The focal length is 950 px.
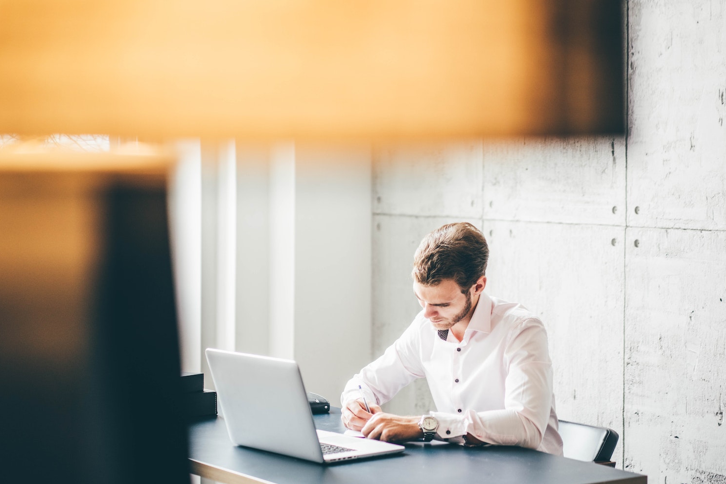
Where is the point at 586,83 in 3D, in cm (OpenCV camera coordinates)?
(8, -6, 36)

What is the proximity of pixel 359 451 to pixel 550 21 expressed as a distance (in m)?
2.52

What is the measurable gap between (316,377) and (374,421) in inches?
89.3

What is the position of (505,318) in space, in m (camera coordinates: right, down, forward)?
(0.49, 0.26, 3.26)

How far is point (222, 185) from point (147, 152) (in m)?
1.12

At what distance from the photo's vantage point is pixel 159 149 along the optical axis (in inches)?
11.1

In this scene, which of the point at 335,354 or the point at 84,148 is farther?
the point at 335,354

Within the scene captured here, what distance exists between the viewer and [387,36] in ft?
1.01

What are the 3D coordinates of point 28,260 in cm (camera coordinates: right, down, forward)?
(-11, 1, 32)

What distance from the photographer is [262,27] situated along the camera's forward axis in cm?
28

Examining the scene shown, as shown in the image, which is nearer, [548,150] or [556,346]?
[548,150]

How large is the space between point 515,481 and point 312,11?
2.35 metres

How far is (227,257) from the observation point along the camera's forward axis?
510cm

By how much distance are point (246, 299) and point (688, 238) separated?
2366 millimetres

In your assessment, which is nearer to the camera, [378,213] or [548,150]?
[548,150]

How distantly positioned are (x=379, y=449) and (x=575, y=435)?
0.76m

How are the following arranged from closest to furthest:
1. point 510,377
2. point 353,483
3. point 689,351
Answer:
1. point 353,483
2. point 510,377
3. point 689,351

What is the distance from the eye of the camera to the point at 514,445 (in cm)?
291

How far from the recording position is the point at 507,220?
459 centimetres

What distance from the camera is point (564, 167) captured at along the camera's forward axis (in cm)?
408

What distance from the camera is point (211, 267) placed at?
513 cm

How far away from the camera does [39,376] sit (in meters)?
0.33

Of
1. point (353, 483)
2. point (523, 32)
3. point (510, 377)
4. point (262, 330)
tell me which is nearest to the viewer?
point (523, 32)
